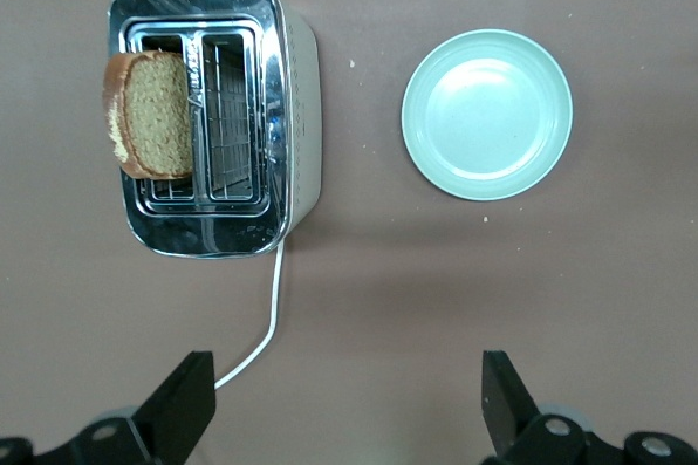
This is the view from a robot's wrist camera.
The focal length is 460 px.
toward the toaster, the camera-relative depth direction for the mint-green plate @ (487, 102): closer
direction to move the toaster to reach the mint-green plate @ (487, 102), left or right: right
